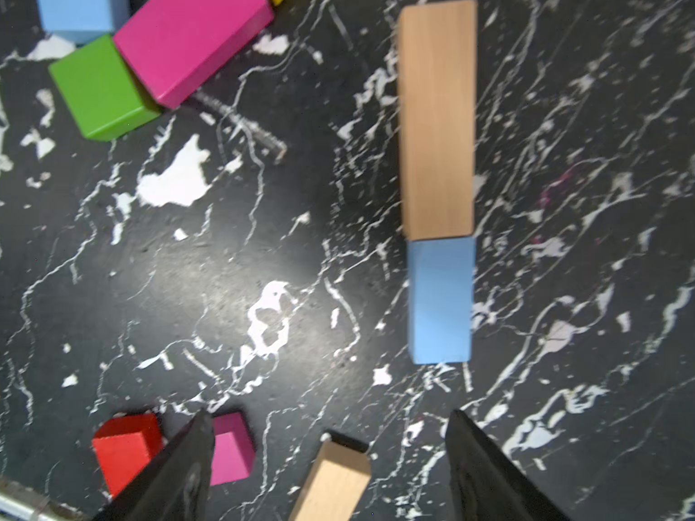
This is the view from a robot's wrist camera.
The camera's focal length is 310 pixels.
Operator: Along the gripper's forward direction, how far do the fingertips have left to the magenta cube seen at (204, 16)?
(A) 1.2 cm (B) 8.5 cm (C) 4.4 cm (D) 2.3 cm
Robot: (B) 8.5 cm
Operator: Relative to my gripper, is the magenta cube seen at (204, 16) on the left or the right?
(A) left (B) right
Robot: (A) left
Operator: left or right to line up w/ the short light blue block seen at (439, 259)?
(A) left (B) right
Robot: (B) right
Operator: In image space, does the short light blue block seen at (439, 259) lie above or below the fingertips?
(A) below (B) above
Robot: (B) above
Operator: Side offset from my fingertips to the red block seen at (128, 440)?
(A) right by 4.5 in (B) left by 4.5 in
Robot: (B) left by 4.5 in
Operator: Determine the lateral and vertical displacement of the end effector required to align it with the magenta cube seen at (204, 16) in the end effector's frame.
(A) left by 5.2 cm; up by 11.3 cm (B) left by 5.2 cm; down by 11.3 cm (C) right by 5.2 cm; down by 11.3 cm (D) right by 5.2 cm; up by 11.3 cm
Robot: (A) left by 5.2 cm; up by 11.3 cm
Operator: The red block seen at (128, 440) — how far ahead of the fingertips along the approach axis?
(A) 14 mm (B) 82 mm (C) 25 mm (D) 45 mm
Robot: (D) 45 mm
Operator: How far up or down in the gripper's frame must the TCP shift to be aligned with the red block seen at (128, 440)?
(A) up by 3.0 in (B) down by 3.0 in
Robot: (B) down by 3.0 in
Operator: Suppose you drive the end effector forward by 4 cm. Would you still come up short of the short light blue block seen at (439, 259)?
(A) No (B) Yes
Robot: (B) Yes
